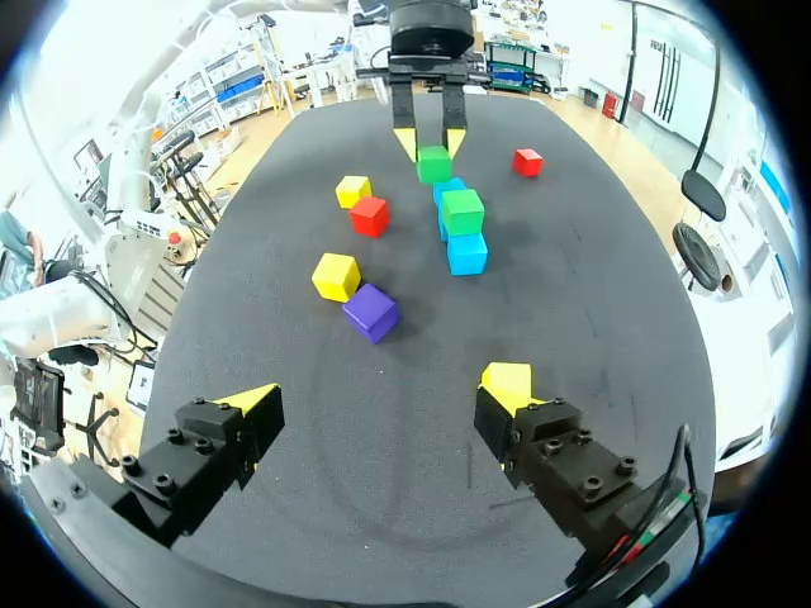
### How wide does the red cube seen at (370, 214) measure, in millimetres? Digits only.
42

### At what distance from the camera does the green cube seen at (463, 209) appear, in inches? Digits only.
8.0

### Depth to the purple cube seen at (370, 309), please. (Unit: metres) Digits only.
0.198

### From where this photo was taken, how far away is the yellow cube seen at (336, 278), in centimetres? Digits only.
21.7

